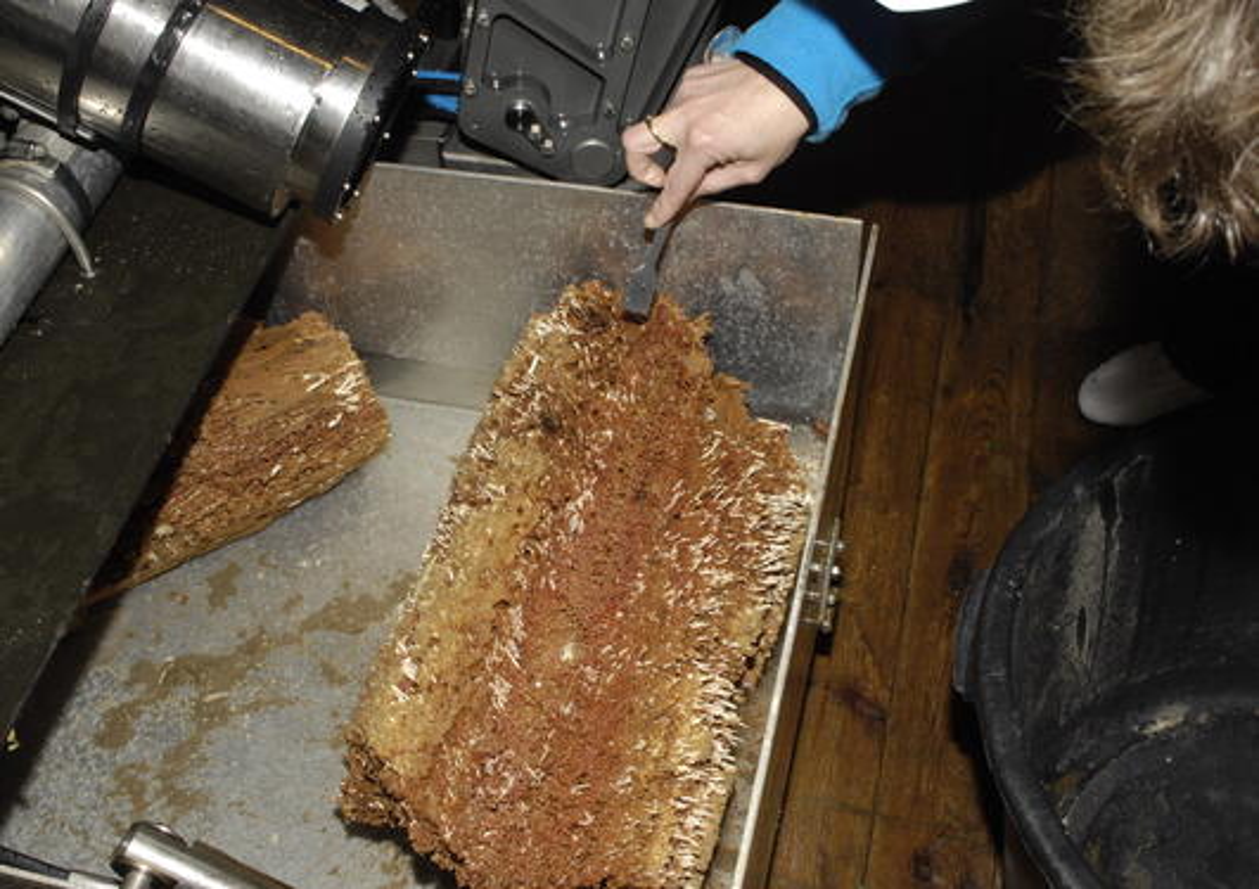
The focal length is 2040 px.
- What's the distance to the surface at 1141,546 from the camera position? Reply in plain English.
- It's roughly 1.38 m from the lens.
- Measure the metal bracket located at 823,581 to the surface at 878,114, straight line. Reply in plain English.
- My estimate is 0.62 m.
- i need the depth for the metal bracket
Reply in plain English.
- Depth: 1.32 m.
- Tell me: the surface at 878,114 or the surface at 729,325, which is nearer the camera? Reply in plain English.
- The surface at 729,325 is the nearer one.
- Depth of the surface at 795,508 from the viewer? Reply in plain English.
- About 1.31 m from the camera.
